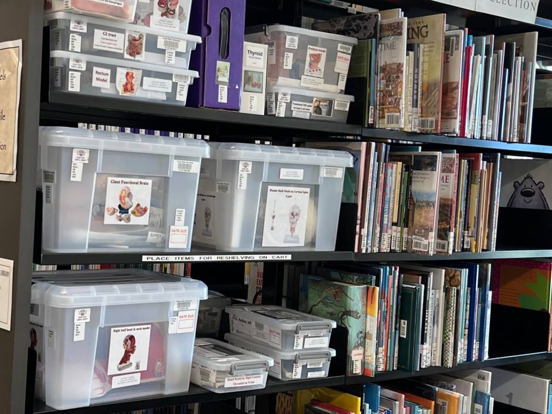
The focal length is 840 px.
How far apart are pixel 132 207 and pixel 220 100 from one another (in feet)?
1.12

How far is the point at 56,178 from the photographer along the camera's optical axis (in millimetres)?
1749

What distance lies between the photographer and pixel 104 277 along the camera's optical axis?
6.76 ft

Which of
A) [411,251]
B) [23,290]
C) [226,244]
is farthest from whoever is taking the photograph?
[411,251]

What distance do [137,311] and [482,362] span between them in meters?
1.28

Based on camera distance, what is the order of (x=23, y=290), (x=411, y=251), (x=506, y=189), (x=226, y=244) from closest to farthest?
1. (x=23, y=290)
2. (x=226, y=244)
3. (x=411, y=251)
4. (x=506, y=189)

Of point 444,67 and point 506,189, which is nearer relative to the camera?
point 444,67

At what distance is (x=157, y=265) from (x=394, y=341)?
0.73m

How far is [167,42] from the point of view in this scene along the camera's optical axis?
1.89m

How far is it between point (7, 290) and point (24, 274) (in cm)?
6

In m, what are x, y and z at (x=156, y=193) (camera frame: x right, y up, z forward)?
(-0.28, 0.03, 1.95)

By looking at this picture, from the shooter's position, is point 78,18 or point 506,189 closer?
point 78,18

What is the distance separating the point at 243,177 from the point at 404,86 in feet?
1.97

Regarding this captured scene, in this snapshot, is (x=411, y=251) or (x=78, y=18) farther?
(x=411, y=251)

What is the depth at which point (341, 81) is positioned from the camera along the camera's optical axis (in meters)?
2.34

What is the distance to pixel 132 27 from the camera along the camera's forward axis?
1.81m

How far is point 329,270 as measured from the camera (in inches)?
101

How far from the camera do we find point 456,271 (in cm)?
264

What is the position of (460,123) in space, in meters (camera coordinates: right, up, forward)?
(0.54, 0.25, 2.57)

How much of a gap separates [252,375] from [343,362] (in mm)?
390

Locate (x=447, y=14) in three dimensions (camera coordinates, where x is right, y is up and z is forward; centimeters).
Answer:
(53, 60, 271)

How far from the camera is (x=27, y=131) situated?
1.64m

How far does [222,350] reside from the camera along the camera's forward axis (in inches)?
86.5
